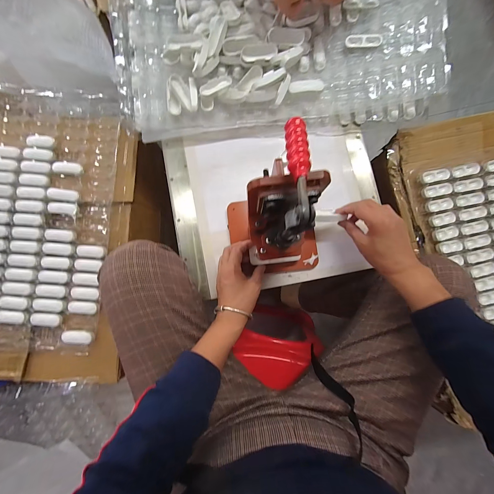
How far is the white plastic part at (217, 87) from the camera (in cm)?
45.2
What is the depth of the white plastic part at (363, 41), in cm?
46.0
